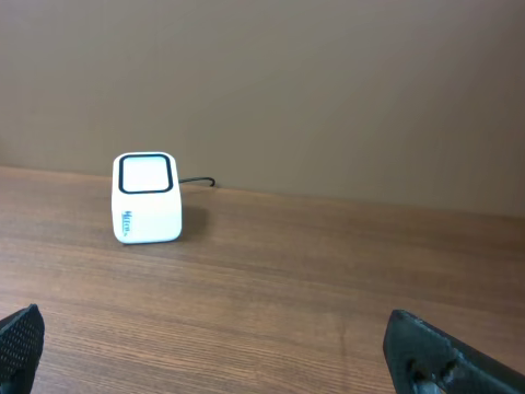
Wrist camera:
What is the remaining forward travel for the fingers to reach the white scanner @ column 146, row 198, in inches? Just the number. 13.5
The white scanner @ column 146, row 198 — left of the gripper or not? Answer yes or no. Yes.
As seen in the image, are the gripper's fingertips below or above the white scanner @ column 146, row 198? Below.
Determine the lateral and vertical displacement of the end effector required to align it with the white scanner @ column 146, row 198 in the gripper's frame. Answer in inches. 3.6 to the left, 4.8 down
